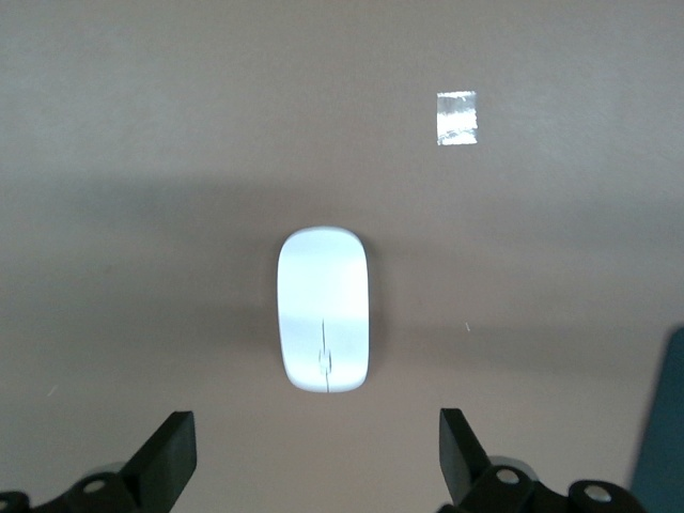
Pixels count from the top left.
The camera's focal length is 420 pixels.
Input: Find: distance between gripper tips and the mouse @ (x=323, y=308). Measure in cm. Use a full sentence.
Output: The straight-line distance between the gripper tips and the mouse @ (x=323, y=308) is 11.3 cm.
